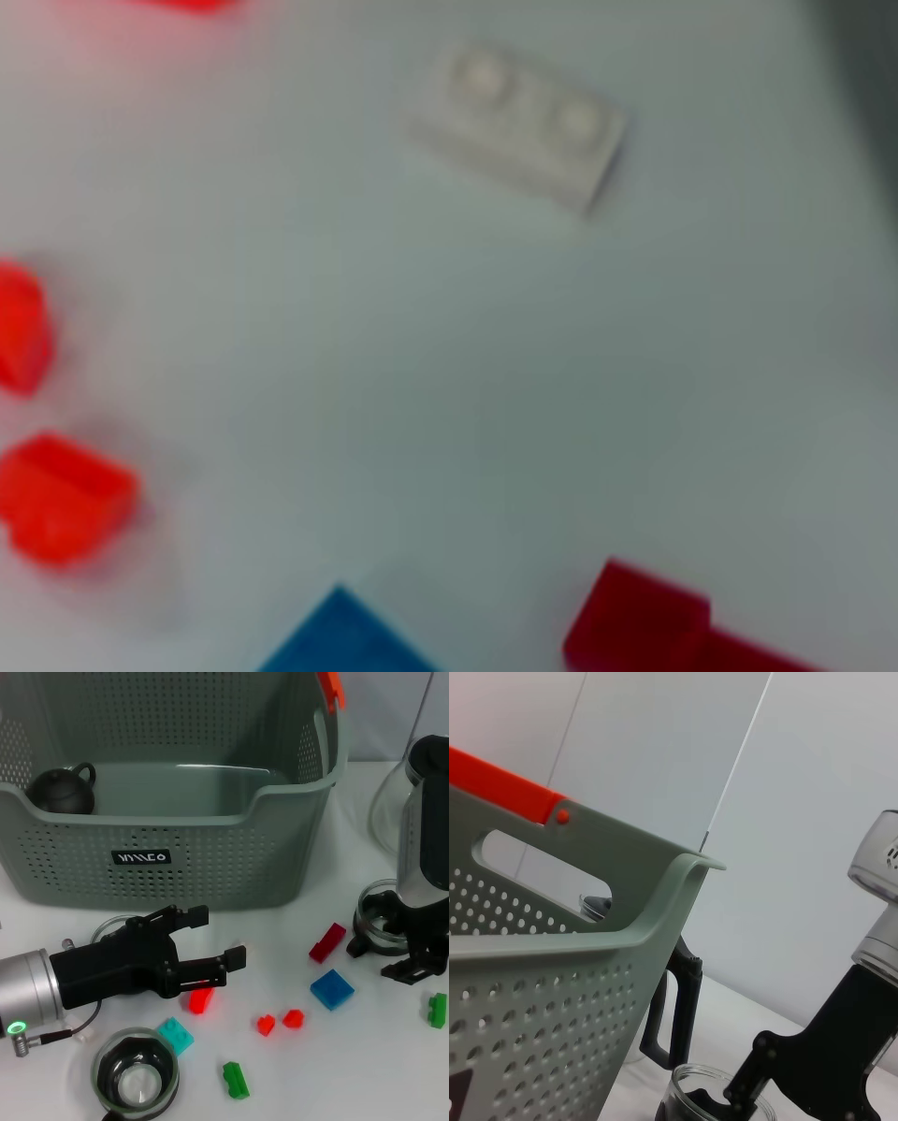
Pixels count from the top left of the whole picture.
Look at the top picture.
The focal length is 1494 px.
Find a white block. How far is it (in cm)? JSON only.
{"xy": [515, 122], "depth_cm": 23.1}
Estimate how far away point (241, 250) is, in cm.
22.9
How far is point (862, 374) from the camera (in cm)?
23.5
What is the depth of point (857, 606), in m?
0.224
